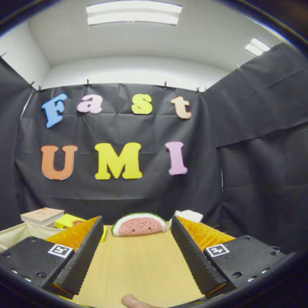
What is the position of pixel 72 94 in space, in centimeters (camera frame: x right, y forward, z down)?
(-81.3, 109.1, -70.8)

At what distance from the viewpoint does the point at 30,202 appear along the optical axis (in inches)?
28.43

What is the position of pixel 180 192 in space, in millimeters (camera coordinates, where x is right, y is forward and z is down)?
(218, 1070, 350)

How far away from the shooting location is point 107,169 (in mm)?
1002

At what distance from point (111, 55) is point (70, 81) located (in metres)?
0.859

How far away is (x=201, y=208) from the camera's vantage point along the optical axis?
1.041 metres

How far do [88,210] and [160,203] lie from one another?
22.04 inches

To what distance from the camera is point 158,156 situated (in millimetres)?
1097

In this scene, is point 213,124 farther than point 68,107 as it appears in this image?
Yes

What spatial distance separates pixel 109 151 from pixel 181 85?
118.6 cm

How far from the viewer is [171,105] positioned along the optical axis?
1271 millimetres

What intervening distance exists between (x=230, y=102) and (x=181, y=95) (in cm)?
54.3

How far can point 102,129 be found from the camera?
3.507ft

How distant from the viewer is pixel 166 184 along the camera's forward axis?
1.045 m

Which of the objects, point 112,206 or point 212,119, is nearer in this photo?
point 112,206

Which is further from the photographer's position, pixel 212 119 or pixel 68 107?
pixel 212 119

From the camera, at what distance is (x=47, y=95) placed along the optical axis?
1.028m
